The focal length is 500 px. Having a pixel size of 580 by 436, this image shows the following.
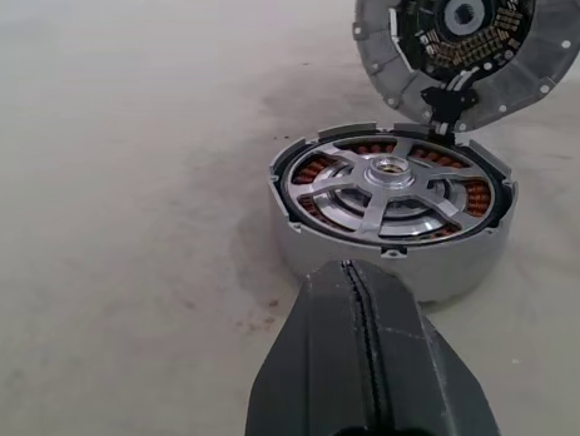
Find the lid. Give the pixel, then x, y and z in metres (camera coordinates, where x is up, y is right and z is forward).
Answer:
(471, 24), at (0.075, 0.071, 0.194)

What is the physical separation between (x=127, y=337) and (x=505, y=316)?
12.9 cm

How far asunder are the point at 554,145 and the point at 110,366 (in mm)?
244

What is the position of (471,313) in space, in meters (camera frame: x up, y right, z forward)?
(-0.033, 0.063, 0.170)

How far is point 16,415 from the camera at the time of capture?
0.145 meters

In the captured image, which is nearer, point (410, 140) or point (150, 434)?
point (150, 434)

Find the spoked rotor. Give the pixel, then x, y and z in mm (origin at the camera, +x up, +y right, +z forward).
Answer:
[391,187], at (12, 39, 192)

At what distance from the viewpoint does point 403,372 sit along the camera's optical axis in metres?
0.062

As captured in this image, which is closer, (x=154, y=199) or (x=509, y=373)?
(x=509, y=373)

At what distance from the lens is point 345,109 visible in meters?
0.321

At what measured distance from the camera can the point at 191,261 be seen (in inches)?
7.86

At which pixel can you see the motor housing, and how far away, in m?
(393, 223), 0.178 m

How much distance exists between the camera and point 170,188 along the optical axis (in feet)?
0.803

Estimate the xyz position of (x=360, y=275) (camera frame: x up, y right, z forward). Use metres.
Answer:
(-0.010, 0.012, 0.083)

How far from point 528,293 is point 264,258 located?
0.325 ft

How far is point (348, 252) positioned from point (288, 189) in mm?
42

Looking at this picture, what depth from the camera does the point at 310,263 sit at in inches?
7.02

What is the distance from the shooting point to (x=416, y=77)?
214 mm

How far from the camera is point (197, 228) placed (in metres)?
0.217

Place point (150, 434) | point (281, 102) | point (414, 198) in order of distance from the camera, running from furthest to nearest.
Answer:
1. point (281, 102)
2. point (414, 198)
3. point (150, 434)
